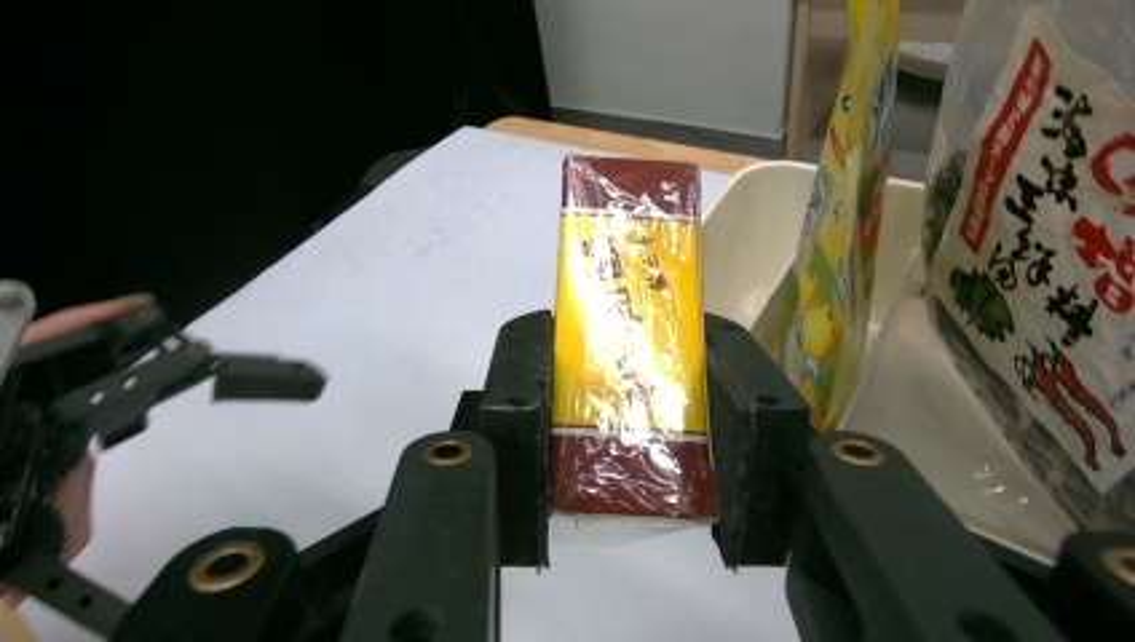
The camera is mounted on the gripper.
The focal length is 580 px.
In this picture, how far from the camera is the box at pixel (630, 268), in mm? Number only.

102

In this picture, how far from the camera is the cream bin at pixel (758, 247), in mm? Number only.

332

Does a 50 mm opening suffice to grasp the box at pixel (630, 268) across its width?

Yes

